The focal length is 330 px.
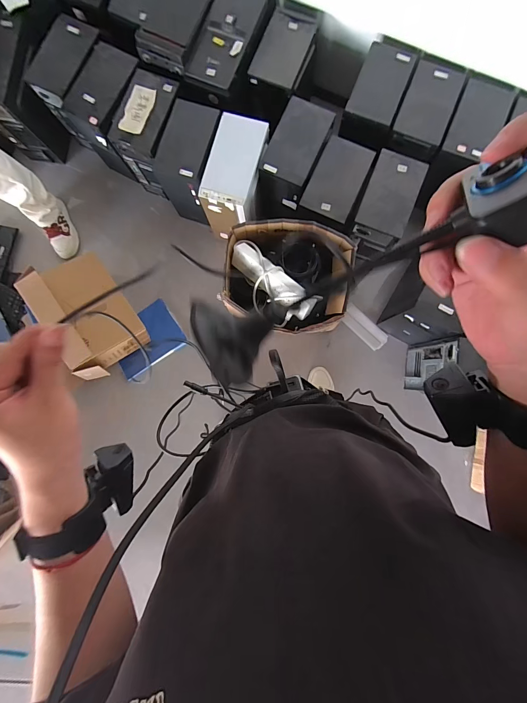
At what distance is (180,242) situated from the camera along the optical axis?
77.08 inches

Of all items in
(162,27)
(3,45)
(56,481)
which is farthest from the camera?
(3,45)

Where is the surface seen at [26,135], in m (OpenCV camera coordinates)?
(-1.027, -0.933, 1.423)

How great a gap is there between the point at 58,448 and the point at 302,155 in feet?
4.023

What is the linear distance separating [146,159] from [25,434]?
4.223ft

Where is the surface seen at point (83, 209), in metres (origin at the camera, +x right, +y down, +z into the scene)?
(-0.972, -0.768, 1.775)

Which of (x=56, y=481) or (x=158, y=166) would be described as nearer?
(x=56, y=481)

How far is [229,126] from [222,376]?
1229mm

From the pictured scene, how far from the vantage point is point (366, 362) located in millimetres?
1431

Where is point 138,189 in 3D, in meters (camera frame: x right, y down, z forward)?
(-0.680, -0.879, 1.786)

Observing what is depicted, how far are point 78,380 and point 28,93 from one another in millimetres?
1145

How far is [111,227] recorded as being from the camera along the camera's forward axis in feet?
6.160

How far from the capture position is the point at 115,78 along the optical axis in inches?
47.85

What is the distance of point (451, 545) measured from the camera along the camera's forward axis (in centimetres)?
23.2

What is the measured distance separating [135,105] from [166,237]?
2.576ft

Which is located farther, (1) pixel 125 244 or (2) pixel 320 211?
(1) pixel 125 244

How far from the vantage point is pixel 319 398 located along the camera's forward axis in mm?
496

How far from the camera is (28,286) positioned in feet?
3.911

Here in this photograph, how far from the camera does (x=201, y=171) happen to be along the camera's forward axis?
1.158 metres

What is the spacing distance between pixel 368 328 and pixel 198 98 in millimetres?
1107

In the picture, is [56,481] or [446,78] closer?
[56,481]

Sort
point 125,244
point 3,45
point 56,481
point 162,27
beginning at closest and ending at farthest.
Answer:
point 56,481 → point 162,27 → point 3,45 → point 125,244

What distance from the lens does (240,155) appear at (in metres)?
1.157
